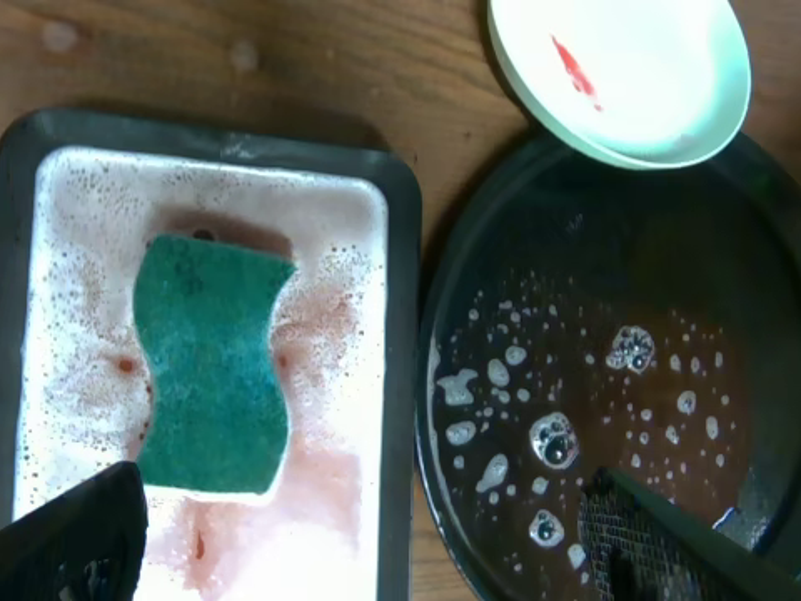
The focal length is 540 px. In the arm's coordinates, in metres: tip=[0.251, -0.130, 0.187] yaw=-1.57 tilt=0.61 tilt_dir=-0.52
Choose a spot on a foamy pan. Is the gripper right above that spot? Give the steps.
Foamy pan: pixel (12, 336)
Spot straight below the gripper: (243, 393)
Gap right in the picture ≈ -0.102 m
Gap up in the picture ≈ 0.025 m
Picture right, in the arm's axes = (cos(yaw), sin(yaw)) = (cos(-1.57), sin(-1.57)) = (0.001, -1.000)
Picture up, in the arm's axes = (-sin(yaw), cos(yaw)) = (1.000, 0.001)
Move = gap right × picture right + gap up × picture up = -0.102 × (0.001, -1.000) + 0.025 × (1.000, 0.001) = (0.025, 0.102) m
Target = tip + move = (0.251, -0.130) + (0.025, 0.102) = (0.276, -0.028) m
Distance to move = √(0.025² + 0.102²) = 0.105 m
Lined up (within 0.02 m)? 0.105 ≥ 0.02, so no
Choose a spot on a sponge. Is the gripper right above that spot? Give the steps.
Sponge: pixel (214, 366)
Spot straight below the gripper: (243, 393)
Gap right in the picture ≈ -0.014 m
Gap up in the picture ≈ 0.012 m
Picture right, in the arm's axes = (cos(yaw), sin(yaw)) = (cos(-1.57), sin(-1.57)) = (0.001, -1.000)
Picture up, in the arm's axes = (-sin(yaw), cos(yaw)) = (1.000, 0.001)
Move = gap right × picture right + gap up × picture up = -0.014 × (0.001, -1.000) + 0.012 × (1.000, 0.001) = (0.012, 0.014) m
Target = tip + move = (0.251, -0.130) + (0.012, 0.014) = (0.263, -0.116) m
Distance to move = √(0.012² + 0.014²) = 0.018 m
Lined up (within 0.02 m)? 0.018 < 0.02, so yes
